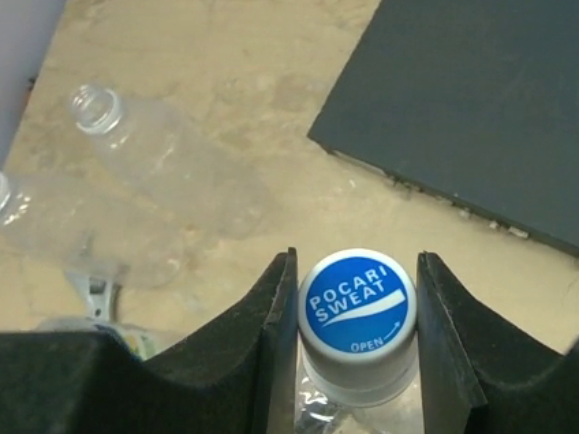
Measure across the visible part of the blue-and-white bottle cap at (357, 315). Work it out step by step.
Physical size ≈ 3.4 cm
Opposite edges: (357, 249), (357, 406)
Size in pixels = 406 - 249 = 157 px
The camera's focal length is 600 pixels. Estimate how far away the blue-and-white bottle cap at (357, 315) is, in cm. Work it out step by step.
Distance from the camera = focal length * physical size / size in pixels = 600 * 3.4 / 157 = 13.0 cm
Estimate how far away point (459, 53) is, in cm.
49.5
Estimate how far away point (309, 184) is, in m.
0.541
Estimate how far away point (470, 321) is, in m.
0.095
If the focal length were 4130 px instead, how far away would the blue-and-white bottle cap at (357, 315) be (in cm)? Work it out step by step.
Distance from the camera = focal length * physical size / size in pixels = 4130 * 3.4 / 157 = 89.4 cm
